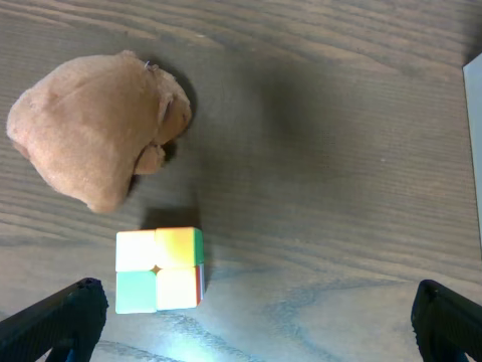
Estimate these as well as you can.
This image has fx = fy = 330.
> Can you tell how far the small coloured puzzle cube is from the camera (centimeters)? Number only.
20.3
> To point directly at the brown plush toy, which way does the arm need to shift in the wrist camera view, upward or downward?
up
> By how much should the gripper move forward to bring its tips level with the brown plush toy (centimeters)? Number only.
11.2
> Give me the side offset to the small coloured puzzle cube, measured from the fingertips. Measure in centimeters. Number only. Positive means right.
-5.9
> To get my fingers lined up with the brown plush toy, which way and how far do I move sideways (centimeters)? Number only. Count right as positive.
-9.1
